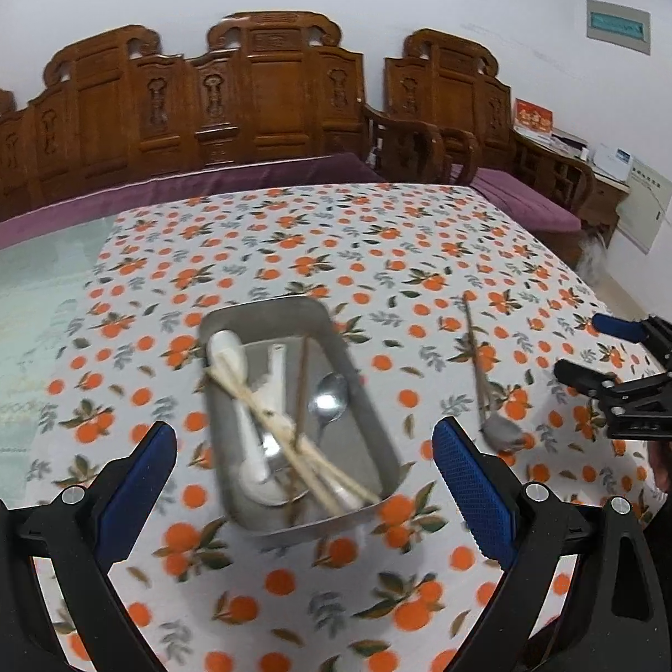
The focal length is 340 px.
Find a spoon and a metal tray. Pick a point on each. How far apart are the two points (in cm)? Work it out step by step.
Spoon: pixel (328, 403), depth: about 28.5 cm
Metal tray: pixel (356, 443), depth: about 27.5 cm
Gap across the image: about 4.1 cm
Depth gap = 28.5 - 27.5 = 1.0 cm
Distance = sqrt(gap across the image^2 + depth gap^2) = sqrt(4.1^2 + 1.0^2) = 4.2 cm
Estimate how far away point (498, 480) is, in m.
0.077
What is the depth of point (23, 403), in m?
0.287
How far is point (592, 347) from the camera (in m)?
0.358
